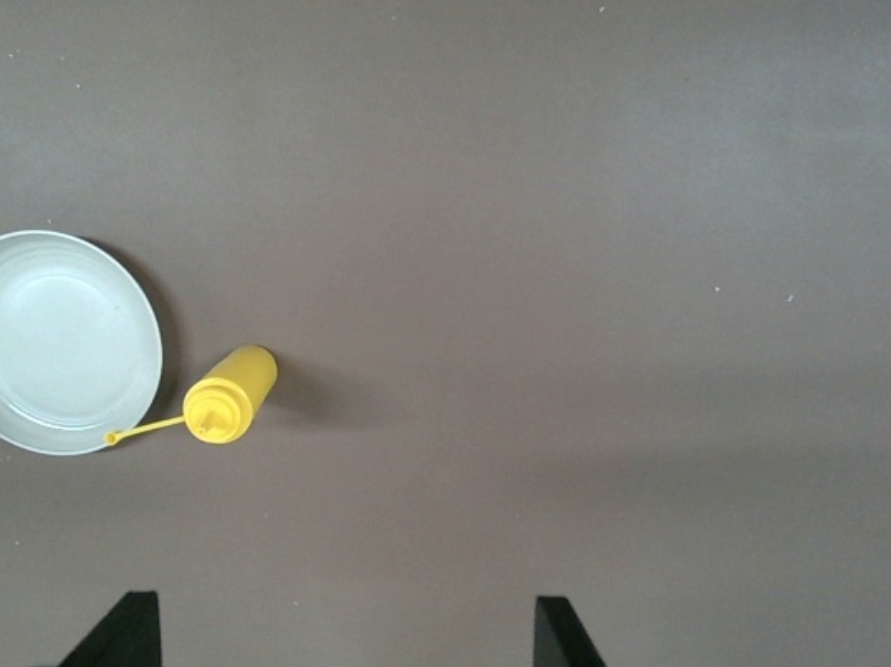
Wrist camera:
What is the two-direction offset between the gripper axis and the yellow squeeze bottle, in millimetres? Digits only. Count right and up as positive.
[-104, 8]
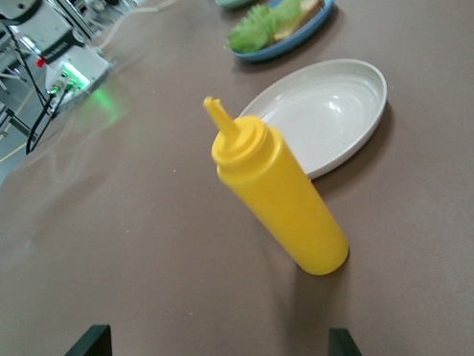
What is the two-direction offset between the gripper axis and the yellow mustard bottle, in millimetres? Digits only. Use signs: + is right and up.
[18, 72]
